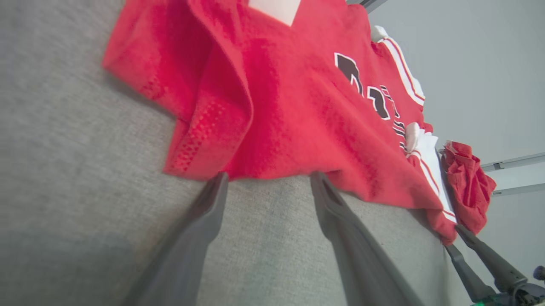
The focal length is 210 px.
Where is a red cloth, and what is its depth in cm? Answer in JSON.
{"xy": [466, 187], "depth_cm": 38.8}
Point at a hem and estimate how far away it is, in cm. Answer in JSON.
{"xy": [255, 161], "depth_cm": 9.7}
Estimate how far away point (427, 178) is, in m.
0.219
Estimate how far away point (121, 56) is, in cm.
7.3
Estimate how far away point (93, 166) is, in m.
0.069
